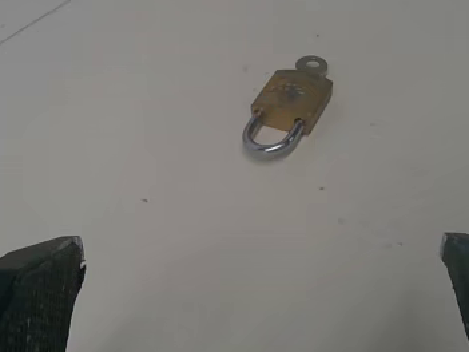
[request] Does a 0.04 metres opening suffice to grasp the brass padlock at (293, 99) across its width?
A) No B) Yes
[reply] B
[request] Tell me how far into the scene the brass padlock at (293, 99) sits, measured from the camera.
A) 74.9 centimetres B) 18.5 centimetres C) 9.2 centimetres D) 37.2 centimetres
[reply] B
